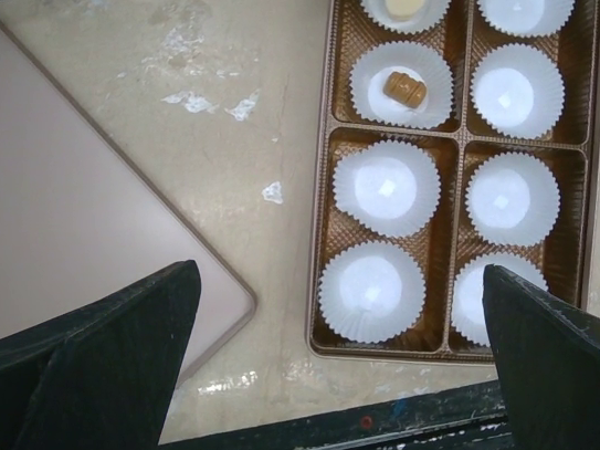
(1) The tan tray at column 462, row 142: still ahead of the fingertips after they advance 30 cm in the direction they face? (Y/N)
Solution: N
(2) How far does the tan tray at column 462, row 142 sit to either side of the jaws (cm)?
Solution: The horizontal offset in the image from the tool tip to the tan tray at column 462, row 142 is 7.8 cm to the right.
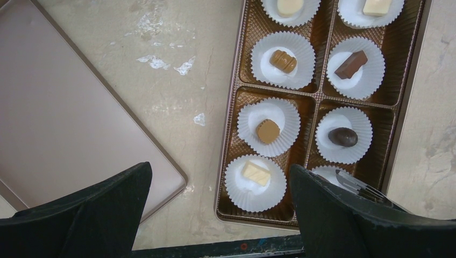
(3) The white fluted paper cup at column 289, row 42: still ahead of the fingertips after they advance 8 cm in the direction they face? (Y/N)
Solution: Y
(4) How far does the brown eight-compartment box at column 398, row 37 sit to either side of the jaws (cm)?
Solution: The horizontal offset in the image from the tool tip to the brown eight-compartment box is 20.9 cm to the right.
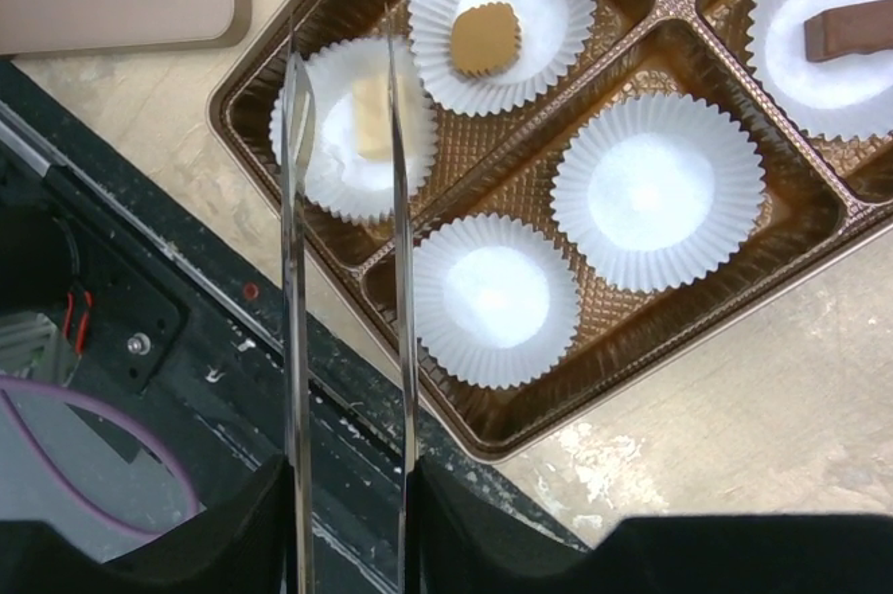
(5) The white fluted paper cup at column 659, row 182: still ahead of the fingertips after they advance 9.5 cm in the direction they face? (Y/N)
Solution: Y
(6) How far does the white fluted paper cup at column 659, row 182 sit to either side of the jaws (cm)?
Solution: The horizontal offset in the image from the tool tip to the white fluted paper cup at column 659, row 182 is 12.7 cm to the right.
